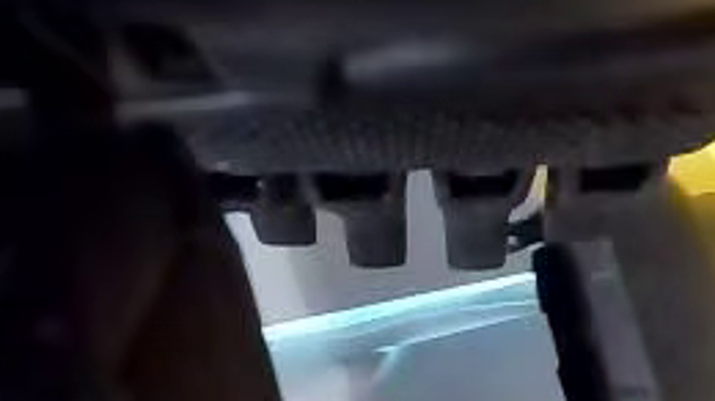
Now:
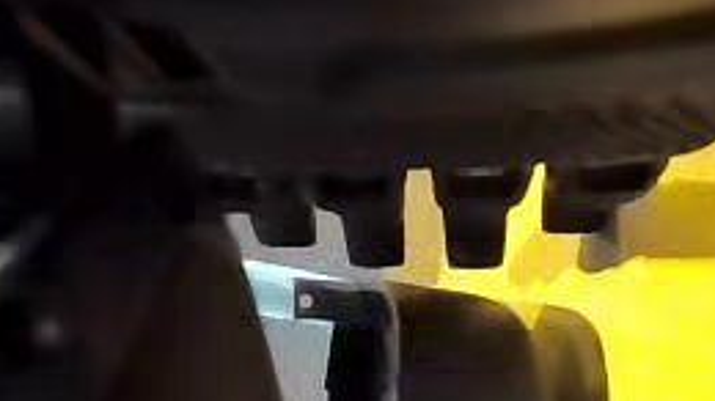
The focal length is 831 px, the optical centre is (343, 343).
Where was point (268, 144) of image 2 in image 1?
on the gripper
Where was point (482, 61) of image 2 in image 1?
on the gripper
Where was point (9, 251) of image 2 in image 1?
on the gripper
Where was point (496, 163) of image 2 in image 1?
on the gripper
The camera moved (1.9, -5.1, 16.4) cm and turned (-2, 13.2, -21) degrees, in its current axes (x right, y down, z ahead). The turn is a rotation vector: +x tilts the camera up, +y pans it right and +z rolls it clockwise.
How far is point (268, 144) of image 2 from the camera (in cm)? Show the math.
Same point in image 1: it moves with the camera, so can't triangulate
Depth by eye ≈ 7.7 cm
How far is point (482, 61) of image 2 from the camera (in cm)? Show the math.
Same point in image 1: it moves with the camera, so can't triangulate
Depth by eye ≈ 6.2 cm
